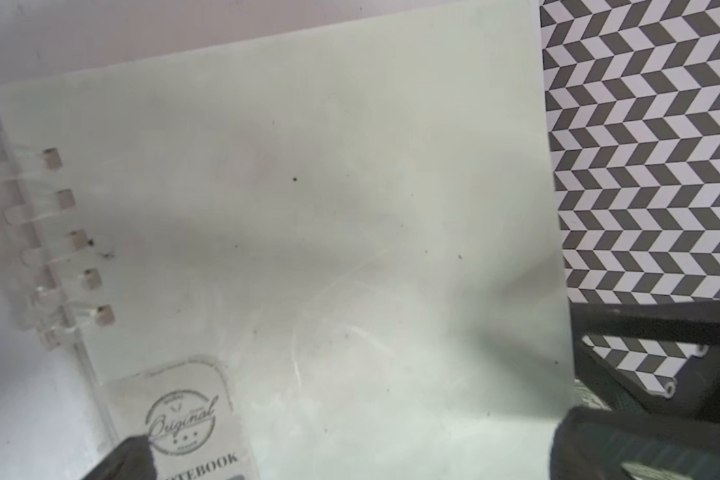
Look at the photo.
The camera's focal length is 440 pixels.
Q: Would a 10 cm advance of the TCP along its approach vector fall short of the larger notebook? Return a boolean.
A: false
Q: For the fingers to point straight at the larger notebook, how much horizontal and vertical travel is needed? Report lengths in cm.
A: left by 0.9 cm; up by 1.6 cm
